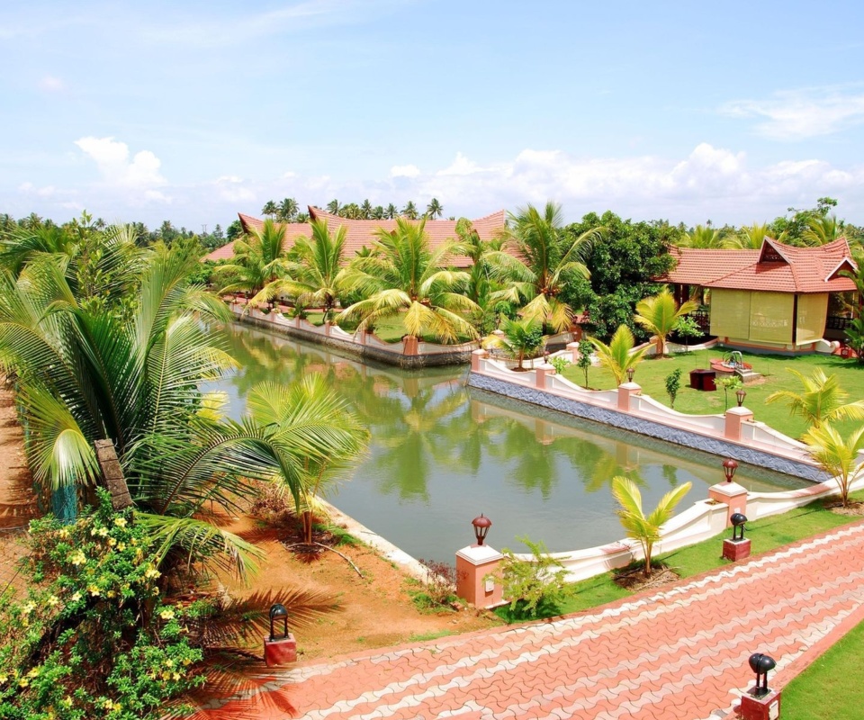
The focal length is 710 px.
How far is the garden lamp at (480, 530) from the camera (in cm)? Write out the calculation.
Opposite edges: (488, 518), (477, 544)
True span ≈ 27.7 cm
Span in the image = √((488 - 477)² + (544 - 518)²) = 28 px
Depth = focal length × true span / span in the image = 710 × 27.7 / 28 = 702.4 cm
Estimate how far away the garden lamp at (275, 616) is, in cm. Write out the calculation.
Opposite edges: (277, 602), (278, 639)
True span ≈ 28.0 cm
Span in the image = √((278 - 277)² + (639 - 602)²) = 37 px
Depth = focal length × true span / span in the image = 710 × 28.0 / 37 = 537.3 cm
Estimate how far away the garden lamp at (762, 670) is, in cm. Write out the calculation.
Opposite edges: (757, 653), (763, 696)
True span ≈ 27.2 cm
Span in the image = √((763 - 757)² + (696 - 653)²) = 43 px
Depth = focal length × true span / span in the image = 710 × 27.2 / 43 = 449.1 cm
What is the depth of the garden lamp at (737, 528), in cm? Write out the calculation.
Opposite edges: (737, 512), (739, 541)
True span ≈ 31.9 cm
Span in the image = √((739 - 737)² + (541 - 512)²) = 29 px
Depth = focal length × true span / span in the image = 710 × 31.9 / 29 = 781.0 cm
